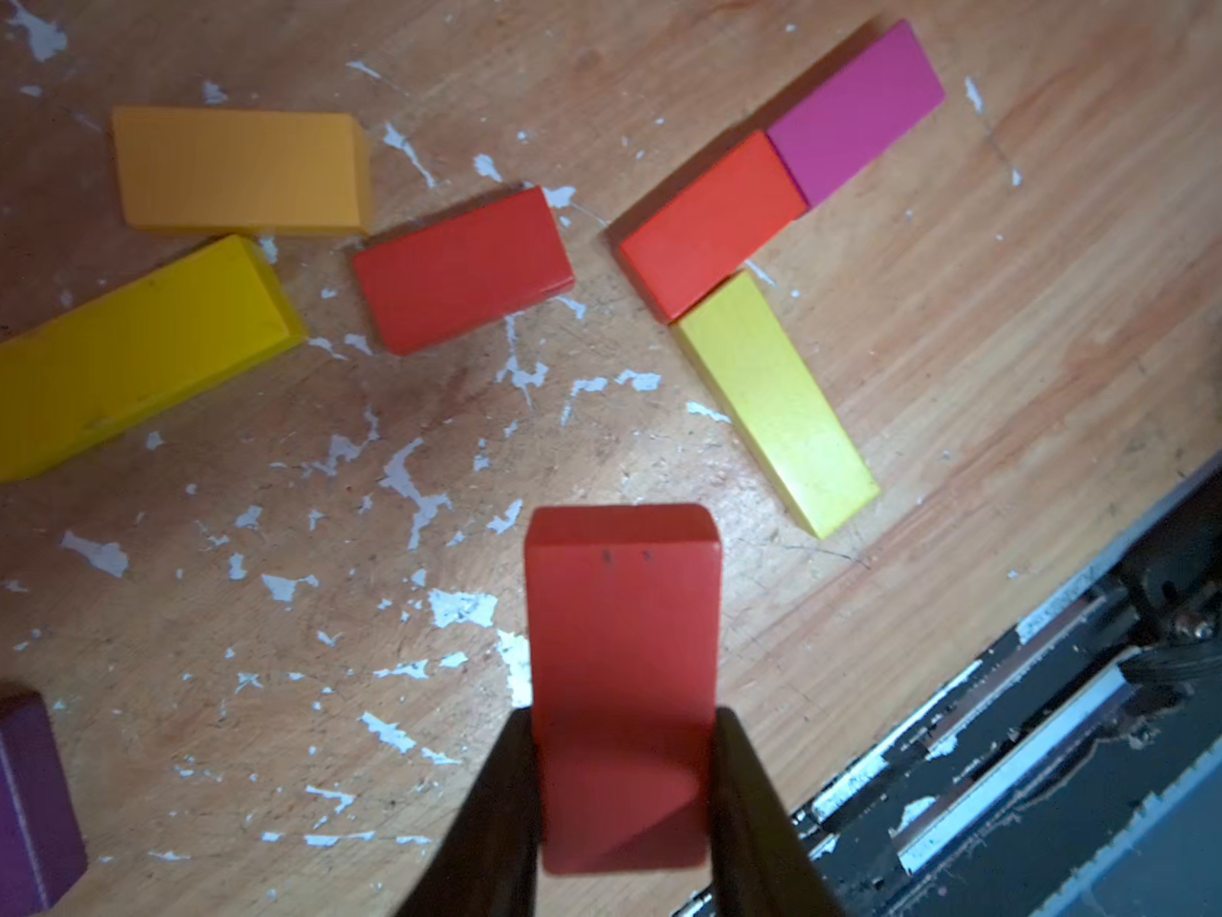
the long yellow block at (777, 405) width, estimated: 3 centimeters
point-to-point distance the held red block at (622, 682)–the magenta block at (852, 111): 18 centimeters
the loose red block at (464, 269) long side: 6 centimeters
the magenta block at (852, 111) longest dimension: 6 centimeters
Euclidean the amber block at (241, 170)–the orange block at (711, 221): 14 centimeters
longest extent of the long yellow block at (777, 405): 9 centimeters
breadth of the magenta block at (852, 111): 3 centimeters
